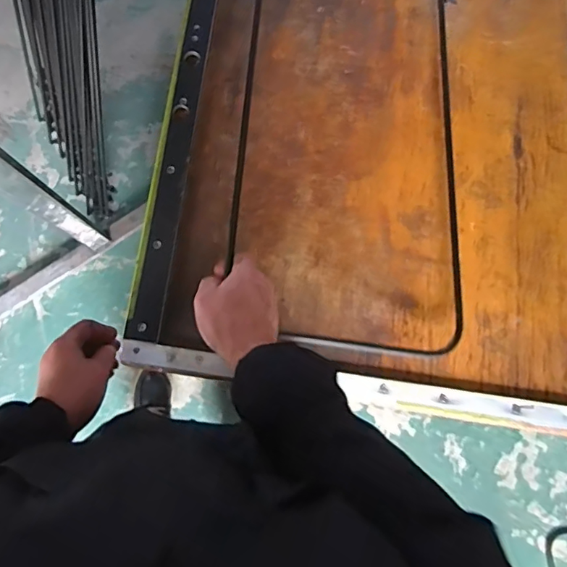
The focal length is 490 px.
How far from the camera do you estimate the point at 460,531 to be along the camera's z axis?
1.308ft

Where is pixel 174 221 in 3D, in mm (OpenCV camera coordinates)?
(-166, -95, 720)

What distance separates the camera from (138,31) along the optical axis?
1550 millimetres

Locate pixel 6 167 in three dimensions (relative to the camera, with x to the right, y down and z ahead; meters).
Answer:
(-0.428, -0.176, 0.689)

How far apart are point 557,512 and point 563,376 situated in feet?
3.03

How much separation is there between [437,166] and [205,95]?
1.254 feet

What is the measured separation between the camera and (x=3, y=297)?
4.610ft

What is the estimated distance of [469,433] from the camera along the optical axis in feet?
4.87

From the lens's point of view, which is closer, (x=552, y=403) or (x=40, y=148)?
(x=552, y=403)

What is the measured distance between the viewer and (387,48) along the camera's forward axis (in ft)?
2.61

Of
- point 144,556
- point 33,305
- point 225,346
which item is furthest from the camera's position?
point 33,305

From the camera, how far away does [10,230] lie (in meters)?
1.45

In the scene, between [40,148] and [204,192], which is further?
[40,148]

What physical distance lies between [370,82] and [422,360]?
0.43 m

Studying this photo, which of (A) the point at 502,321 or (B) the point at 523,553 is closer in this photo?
(A) the point at 502,321

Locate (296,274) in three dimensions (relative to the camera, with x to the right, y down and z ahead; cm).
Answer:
(1.5, -1.7, 73.2)

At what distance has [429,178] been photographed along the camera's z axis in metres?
0.77

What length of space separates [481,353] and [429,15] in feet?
1.79

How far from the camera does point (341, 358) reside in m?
0.72

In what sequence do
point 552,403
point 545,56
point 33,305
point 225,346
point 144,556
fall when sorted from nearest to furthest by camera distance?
point 144,556 < point 225,346 < point 552,403 < point 545,56 < point 33,305

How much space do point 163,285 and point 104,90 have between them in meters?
1.14

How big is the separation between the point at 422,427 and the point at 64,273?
110.4 cm

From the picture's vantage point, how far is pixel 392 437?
57.77 inches
